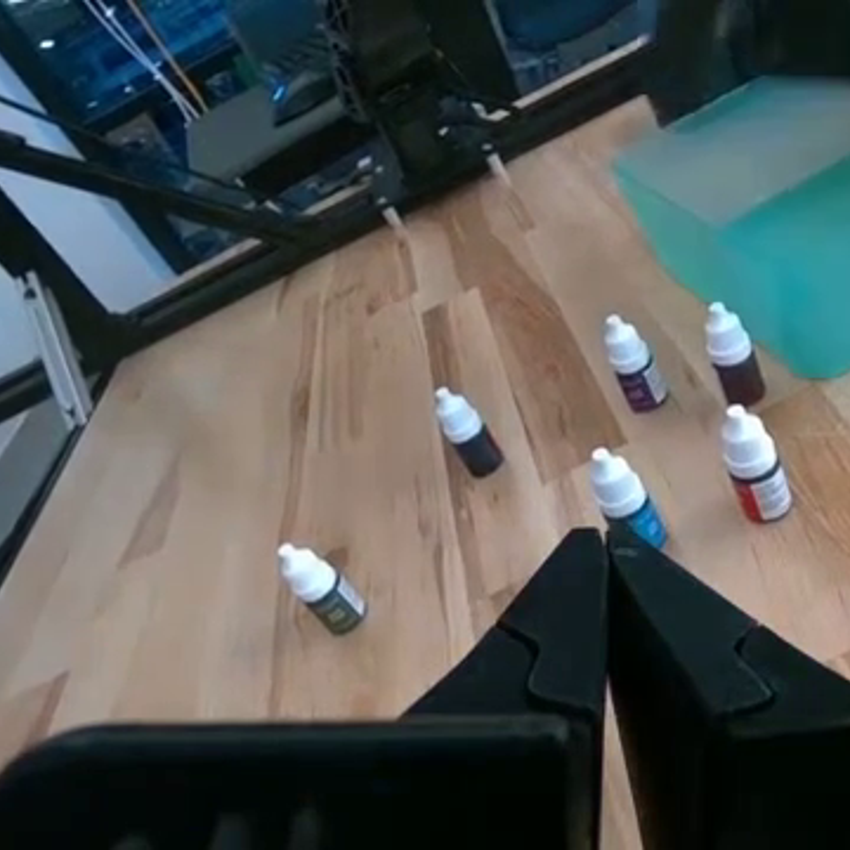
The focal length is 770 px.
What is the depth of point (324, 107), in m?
0.943
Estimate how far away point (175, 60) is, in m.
3.323
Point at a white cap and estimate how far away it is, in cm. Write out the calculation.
Position in the image: (622, 497)
Edge pixels: (598, 448), (630, 514)
Size in the image = sqrt((630 - 598)^2 + (514 - 448)^2) = 73 px
Real size: about 2.7 cm
Distance from the camera = focal length * real size / size in the image = 770 * 2.7 / 73 = 28.5 cm
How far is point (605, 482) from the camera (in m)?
0.277
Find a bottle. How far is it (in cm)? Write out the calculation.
Position in the image: (312, 577)
Edge pixels: (279, 546), (358, 625)
Size in the image = sqrt((358 - 279)^2 + (625 - 546)^2) = 112 px
Real size: about 4.9 cm
Distance from the camera = focal length * real size / size in the image = 770 * 4.9 / 112 = 33.7 cm
